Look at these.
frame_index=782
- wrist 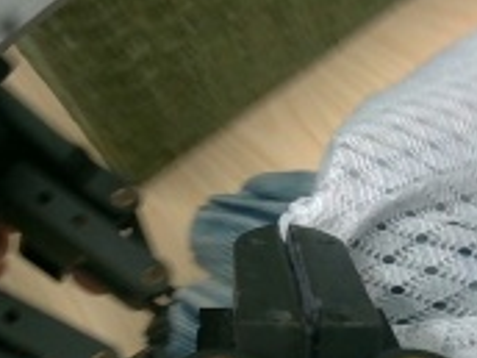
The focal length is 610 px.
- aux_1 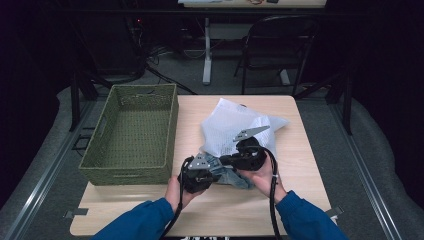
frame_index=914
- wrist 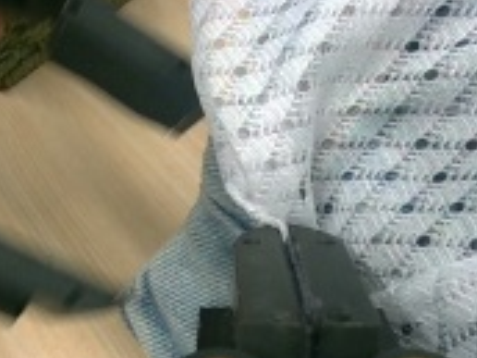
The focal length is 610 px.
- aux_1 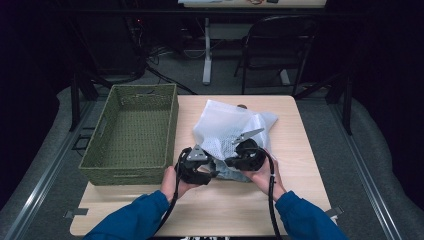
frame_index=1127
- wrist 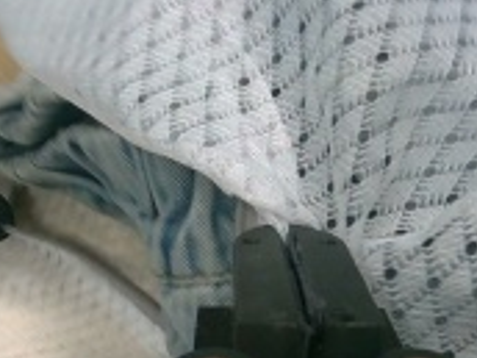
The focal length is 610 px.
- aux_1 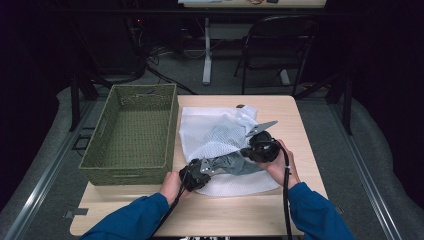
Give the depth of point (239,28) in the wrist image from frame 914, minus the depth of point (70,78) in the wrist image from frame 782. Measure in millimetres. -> -130
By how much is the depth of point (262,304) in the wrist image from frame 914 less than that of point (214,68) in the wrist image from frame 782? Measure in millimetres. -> 219
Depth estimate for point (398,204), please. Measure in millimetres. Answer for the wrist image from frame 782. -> 124
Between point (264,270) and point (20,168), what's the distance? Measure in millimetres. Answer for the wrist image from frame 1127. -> 168
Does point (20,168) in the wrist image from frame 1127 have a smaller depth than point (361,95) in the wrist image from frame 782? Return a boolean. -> true
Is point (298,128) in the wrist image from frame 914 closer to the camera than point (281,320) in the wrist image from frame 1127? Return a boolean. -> false
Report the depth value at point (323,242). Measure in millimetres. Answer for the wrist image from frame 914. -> 103
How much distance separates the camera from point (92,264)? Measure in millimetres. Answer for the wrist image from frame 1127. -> 226
